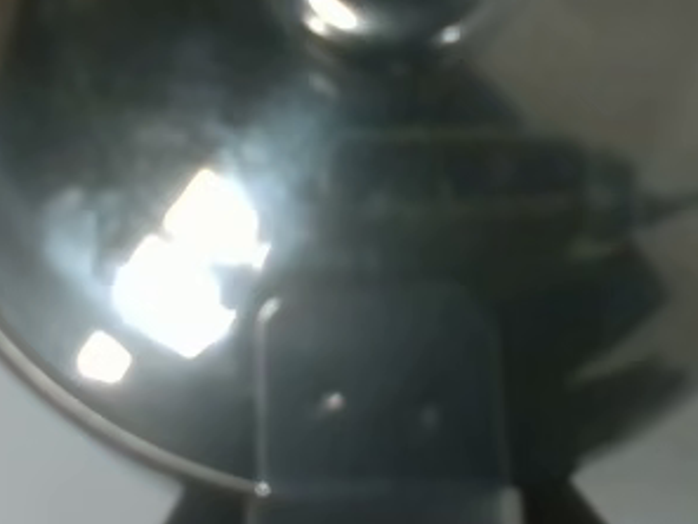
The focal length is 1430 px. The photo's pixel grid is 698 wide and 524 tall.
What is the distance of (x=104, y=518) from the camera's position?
0.752 ft

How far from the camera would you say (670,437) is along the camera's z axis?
0.239 meters

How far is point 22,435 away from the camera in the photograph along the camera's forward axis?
0.229 meters

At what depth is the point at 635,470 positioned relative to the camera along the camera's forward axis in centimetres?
23.8
